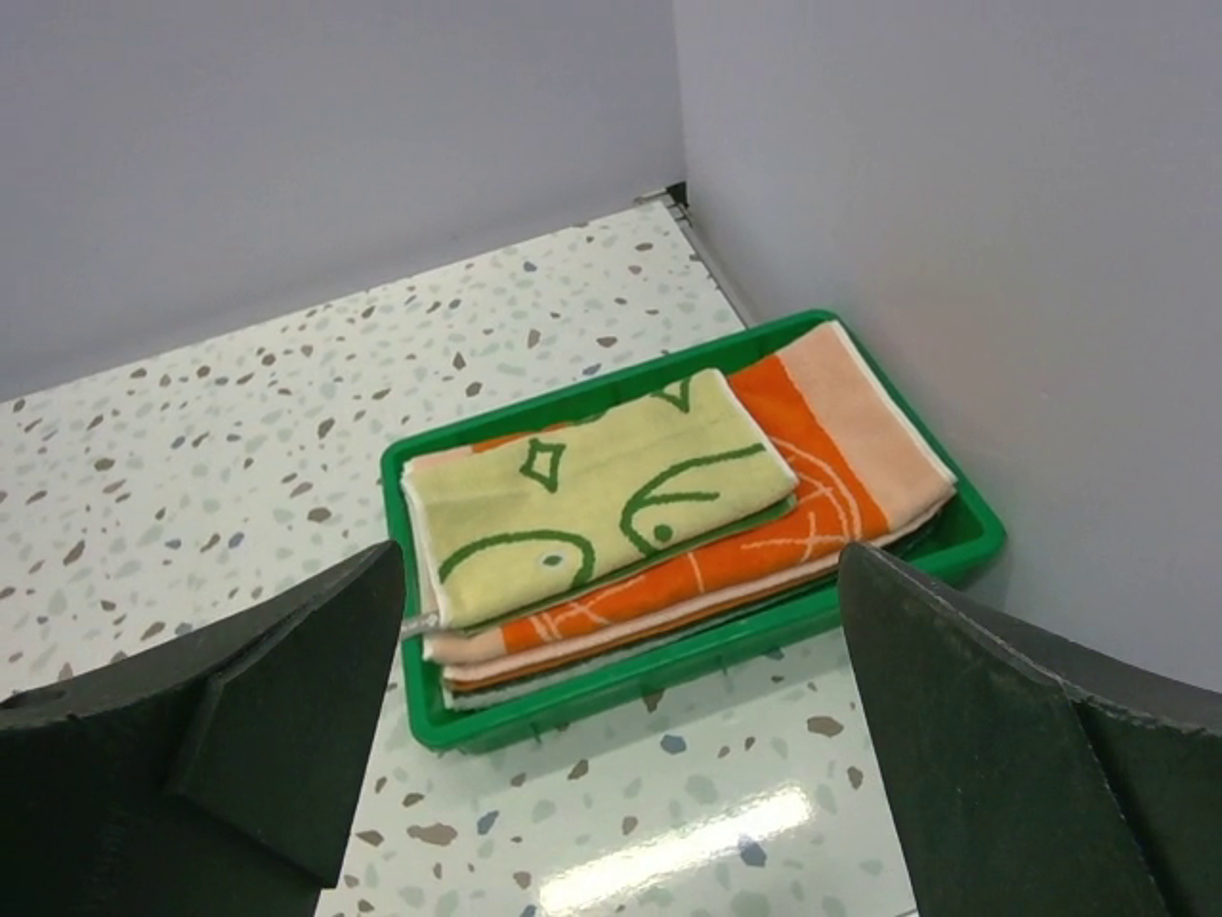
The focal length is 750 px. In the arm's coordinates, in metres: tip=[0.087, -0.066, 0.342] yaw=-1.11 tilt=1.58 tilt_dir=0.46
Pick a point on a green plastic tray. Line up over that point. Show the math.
Green plastic tray: pixel (965, 535)
Going straight down, the gripper lands at: (719, 904)
Error right in the picture ≈ 0.171 m
Error up in the picture ≈ 0.191 m
Picture right, in the arm's axes = (cos(yaw), sin(yaw)) = (cos(-1.11), sin(-1.11)) = (0.445, -0.896)
Picture up, in the arm's axes = (-sin(yaw), cos(yaw)) = (0.896, 0.445)
Move = error right × picture right + error up × picture up = 0.171 × (0.445, -0.896) + 0.191 × (0.896, 0.445) = (0.247, -0.068) m
New position = tip + move = (0.087, -0.066) + (0.247, -0.068) = (0.334, -0.134) m
Distance to move = √(0.247² + (-0.068)²) = 0.256 m
Lined up before the move (within 0.02 m)? 0.256 ≥ 0.02, so no
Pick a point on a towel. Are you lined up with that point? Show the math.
Towel: pixel (527, 520)
Going straight down, the gripper lands at: (719, 904)
Error right in the picture ≈ -0.108 m
Error up in the picture ≈ 0.219 m
Picture right, in the arm's axes = (cos(yaw), sin(yaw)) = (cos(-1.11), sin(-1.11)) = (0.445, -0.896)
Picture up, in the arm's axes = (-sin(yaw), cos(yaw)) = (0.896, 0.445)
Move = error right × picture right + error up × picture up = -0.108 × (0.445, -0.896) + 0.219 × (0.896, 0.445) = (0.148, 0.194) m
New position = tip + move = (0.087, -0.066) + (0.148, 0.194) = (0.235, 0.128) m
Distance to move = √(0.148² + 0.194²) = 0.244 m
Lined up (within 0.02 m)? 0.244 ≥ 0.02, so no
